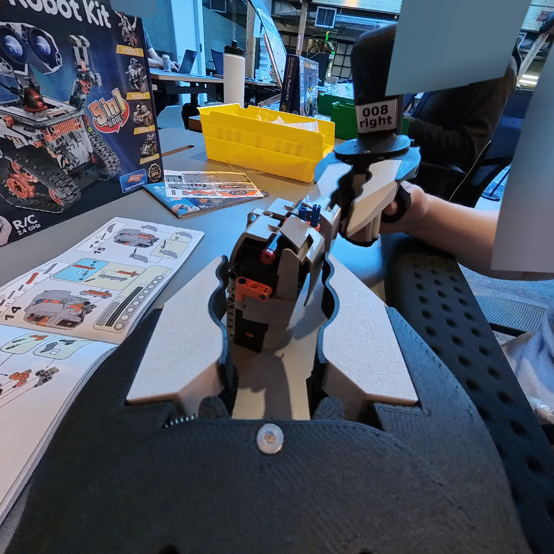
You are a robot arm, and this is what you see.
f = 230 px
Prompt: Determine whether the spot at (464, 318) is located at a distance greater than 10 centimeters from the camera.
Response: yes

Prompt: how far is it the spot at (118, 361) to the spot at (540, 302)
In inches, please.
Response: 89.1 inches

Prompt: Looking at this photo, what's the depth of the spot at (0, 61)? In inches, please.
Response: 8.1 inches

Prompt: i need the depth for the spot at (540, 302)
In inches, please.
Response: 59.1 inches

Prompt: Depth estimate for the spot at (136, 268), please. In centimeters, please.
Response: 25.0 centimeters

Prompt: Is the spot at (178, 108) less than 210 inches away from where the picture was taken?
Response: yes

